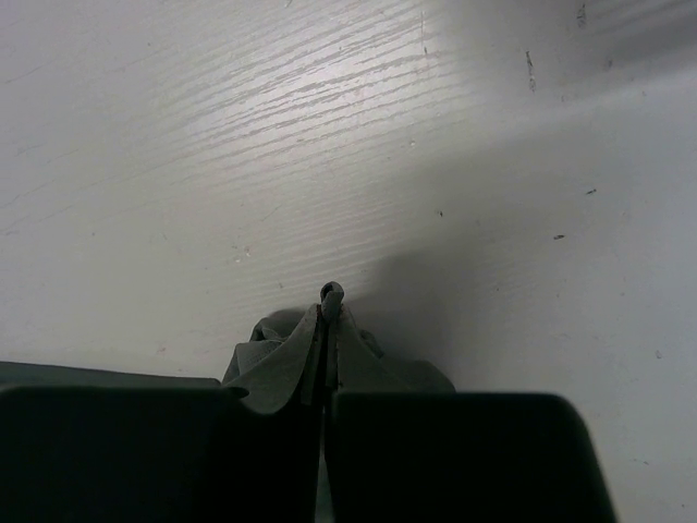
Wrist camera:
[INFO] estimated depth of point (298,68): 176 millimeters
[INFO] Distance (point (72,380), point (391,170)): 208 millimeters
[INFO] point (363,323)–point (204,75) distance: 131 millimeters
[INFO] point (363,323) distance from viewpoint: 207 millimeters
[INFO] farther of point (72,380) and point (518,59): point (72,380)
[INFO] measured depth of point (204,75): 181 millimeters
